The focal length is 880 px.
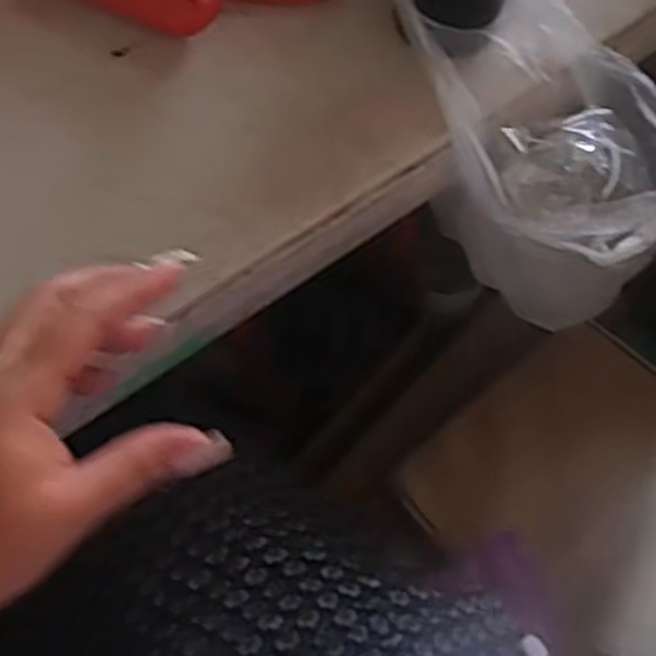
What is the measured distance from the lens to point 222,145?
0.459 m

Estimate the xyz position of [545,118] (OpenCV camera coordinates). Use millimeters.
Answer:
(123, -118, 474)

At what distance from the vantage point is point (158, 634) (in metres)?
0.495

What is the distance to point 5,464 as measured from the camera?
1.063 feet

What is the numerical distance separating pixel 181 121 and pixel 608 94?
24.4 cm

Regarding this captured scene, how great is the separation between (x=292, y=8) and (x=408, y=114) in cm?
9.7

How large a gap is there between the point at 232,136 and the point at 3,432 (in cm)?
19.8

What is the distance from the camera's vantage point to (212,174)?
0.455m

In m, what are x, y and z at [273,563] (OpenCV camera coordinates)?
(-0.025, 0.116, 0.494)

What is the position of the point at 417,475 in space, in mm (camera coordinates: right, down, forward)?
(88, 132, 864)

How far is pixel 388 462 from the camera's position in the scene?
0.890 m

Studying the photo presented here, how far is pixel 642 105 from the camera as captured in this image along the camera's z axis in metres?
0.474

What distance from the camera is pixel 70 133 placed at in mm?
465

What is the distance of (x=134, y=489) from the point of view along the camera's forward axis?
1.134 feet

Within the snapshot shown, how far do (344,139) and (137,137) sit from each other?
0.107 metres

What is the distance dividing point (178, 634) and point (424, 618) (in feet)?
0.402

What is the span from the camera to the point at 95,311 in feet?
1.133
